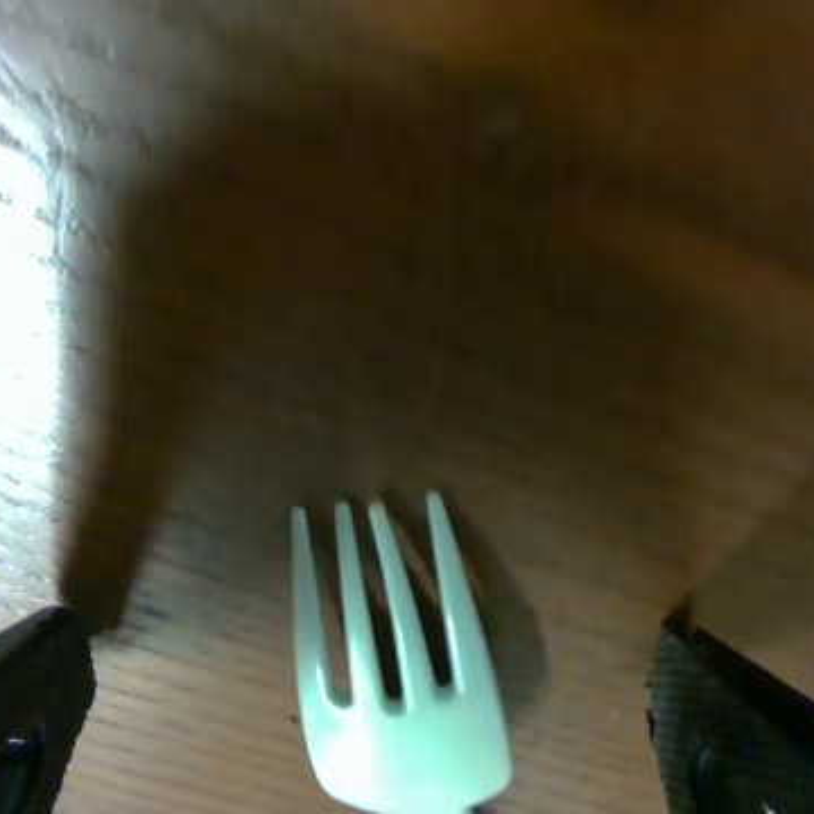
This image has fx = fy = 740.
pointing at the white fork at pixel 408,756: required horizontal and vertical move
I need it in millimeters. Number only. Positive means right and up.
[5, -3]
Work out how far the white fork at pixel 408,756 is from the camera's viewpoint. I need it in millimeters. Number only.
87
